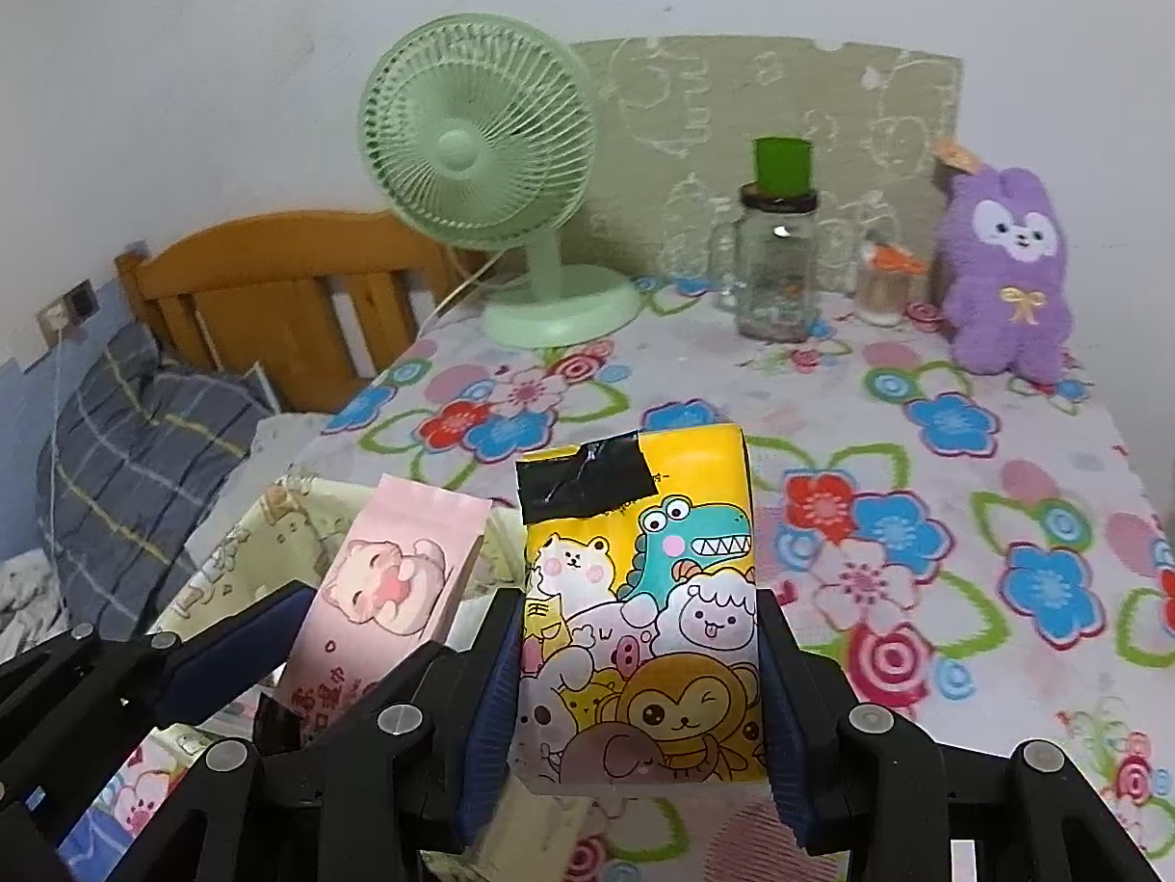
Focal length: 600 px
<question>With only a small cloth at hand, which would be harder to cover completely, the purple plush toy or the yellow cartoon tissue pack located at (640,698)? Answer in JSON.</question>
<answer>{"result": "the purple plush toy"}</answer>
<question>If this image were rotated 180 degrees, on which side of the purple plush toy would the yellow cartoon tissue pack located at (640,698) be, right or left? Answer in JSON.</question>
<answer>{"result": "right"}</answer>
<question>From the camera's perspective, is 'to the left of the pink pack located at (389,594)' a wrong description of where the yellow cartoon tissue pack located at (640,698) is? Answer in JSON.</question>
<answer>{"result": "yes"}</answer>
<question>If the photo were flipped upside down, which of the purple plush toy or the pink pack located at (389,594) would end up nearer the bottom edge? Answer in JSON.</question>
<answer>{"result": "the purple plush toy"}</answer>
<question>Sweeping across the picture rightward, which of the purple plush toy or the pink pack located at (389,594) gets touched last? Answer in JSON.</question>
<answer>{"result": "the purple plush toy"}</answer>
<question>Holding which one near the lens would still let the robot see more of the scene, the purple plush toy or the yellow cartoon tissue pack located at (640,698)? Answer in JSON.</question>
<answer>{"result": "the yellow cartoon tissue pack"}</answer>
